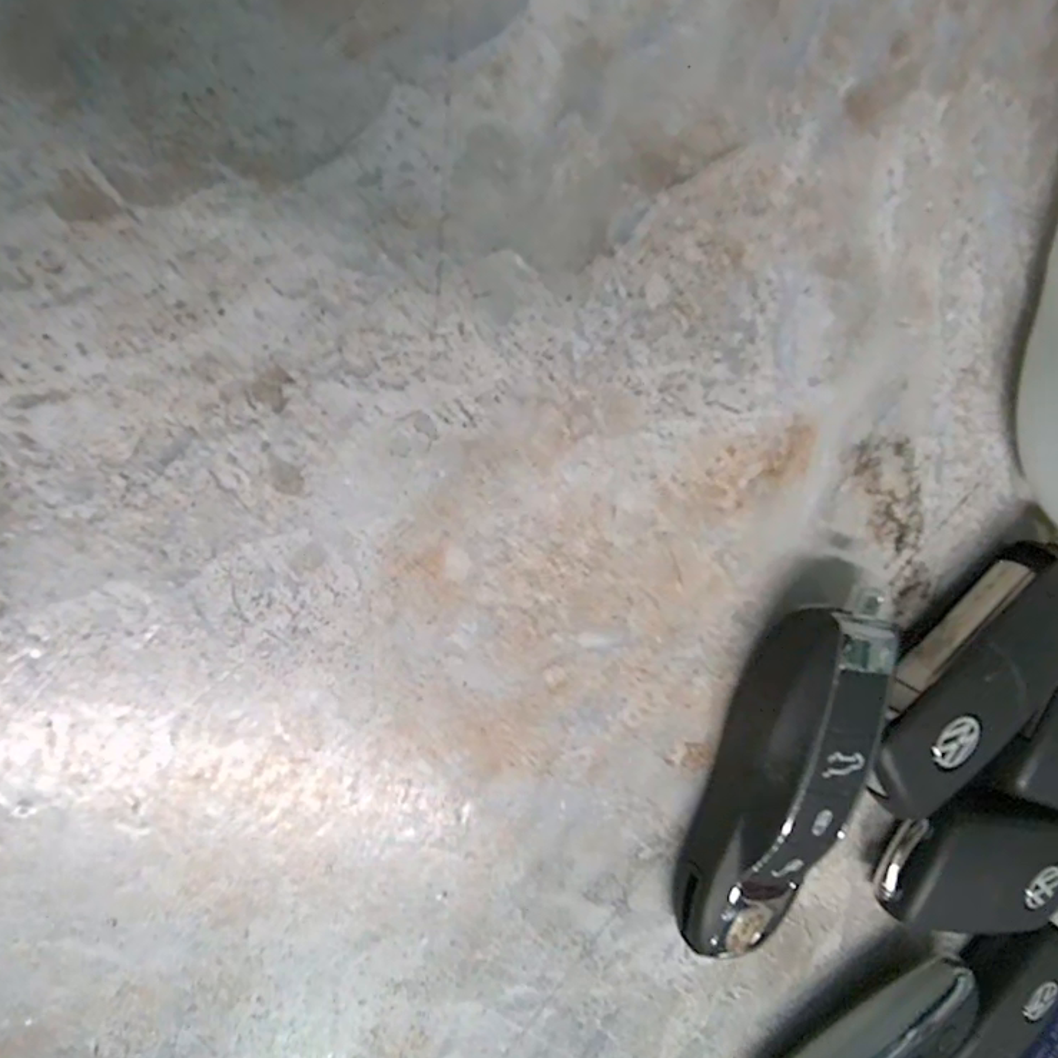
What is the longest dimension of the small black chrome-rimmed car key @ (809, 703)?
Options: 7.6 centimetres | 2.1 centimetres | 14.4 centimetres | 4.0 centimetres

7.6 centimetres

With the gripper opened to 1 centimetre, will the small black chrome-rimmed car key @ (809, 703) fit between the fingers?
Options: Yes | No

No

